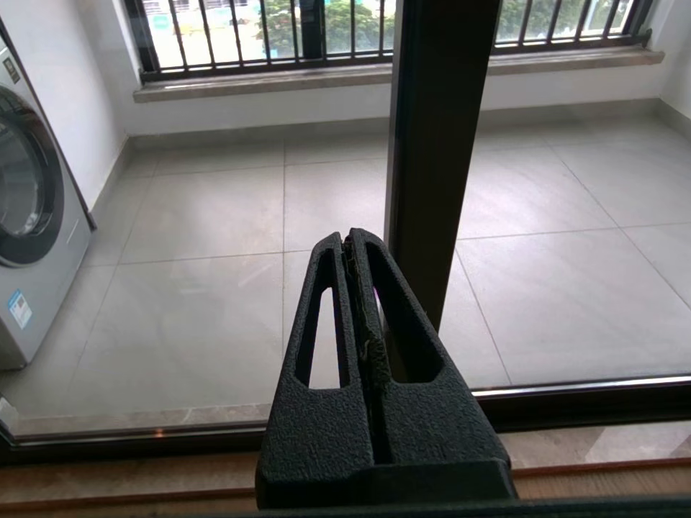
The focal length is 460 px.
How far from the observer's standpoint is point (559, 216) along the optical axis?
1.937 m

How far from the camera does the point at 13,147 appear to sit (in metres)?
1.267

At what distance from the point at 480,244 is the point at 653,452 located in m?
0.917

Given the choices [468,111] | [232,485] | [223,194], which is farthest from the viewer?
[223,194]

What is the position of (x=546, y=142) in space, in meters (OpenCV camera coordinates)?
(0.953, -0.558, 2.289)

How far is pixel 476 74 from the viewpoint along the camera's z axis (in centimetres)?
54.8

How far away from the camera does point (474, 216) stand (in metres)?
1.961

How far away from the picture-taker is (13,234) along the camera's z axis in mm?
1247

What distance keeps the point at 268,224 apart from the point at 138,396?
0.864m

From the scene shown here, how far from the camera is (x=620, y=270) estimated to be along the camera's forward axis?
1.748 m

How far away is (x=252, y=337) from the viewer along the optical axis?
152.6cm

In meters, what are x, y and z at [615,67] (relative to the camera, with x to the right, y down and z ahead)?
(1.303, -0.926, 2.339)

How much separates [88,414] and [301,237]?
0.986 metres

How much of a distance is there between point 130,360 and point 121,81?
1478 millimetres

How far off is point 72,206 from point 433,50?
1530 millimetres

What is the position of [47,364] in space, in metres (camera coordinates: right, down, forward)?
(-0.953, 0.338, 1.400)

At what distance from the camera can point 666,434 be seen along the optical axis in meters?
1.165

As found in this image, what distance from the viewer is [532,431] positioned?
1168 millimetres

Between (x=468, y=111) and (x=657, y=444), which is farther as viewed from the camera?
(x=657, y=444)

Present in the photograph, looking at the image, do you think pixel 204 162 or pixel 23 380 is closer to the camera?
pixel 23 380

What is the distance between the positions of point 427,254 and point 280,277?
1.053 meters

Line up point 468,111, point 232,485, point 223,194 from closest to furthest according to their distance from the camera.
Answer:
point 468,111 < point 232,485 < point 223,194
